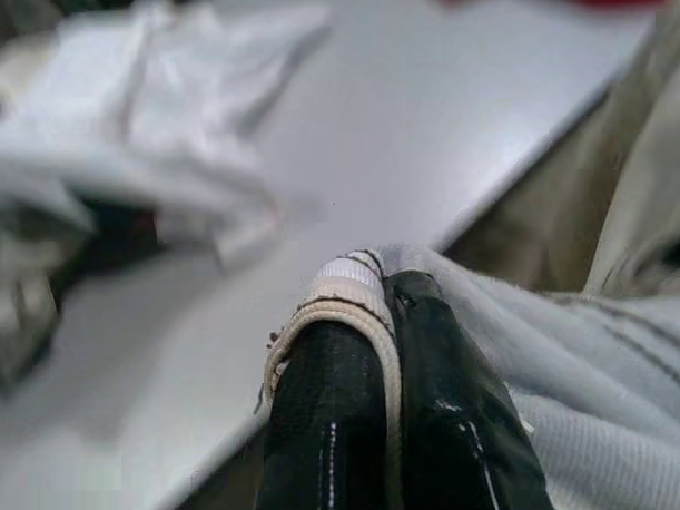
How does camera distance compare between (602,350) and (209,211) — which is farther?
(209,211)

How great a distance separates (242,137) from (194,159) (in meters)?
0.109

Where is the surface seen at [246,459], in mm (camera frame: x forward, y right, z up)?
(214, -45, -97)

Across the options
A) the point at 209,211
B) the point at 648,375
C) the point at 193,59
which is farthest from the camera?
the point at 193,59

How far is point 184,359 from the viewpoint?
260 millimetres

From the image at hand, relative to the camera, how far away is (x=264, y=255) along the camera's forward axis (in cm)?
28.1

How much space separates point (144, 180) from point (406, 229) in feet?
0.469

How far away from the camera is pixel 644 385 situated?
93mm

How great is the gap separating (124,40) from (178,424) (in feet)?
0.913

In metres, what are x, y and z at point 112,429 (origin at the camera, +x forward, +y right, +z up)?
(0.247, -0.125, -0.096)

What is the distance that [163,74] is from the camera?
1.002 feet

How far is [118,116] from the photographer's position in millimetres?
269

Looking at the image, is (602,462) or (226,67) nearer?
(602,462)

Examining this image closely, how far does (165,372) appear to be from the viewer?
259mm

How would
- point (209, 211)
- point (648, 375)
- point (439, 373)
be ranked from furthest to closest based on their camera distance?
point (209, 211)
point (648, 375)
point (439, 373)

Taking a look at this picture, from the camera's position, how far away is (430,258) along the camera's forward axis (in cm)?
9.8

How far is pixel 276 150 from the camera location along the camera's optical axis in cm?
34.9

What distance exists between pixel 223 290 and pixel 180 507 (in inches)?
4.70

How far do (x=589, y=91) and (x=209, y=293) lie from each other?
271 millimetres

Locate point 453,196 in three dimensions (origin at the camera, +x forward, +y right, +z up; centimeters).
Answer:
(26.9, 6.7, 3.5)

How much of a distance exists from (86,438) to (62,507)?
3.4 centimetres

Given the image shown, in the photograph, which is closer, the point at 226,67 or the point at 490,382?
the point at 490,382

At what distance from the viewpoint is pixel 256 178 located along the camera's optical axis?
244mm
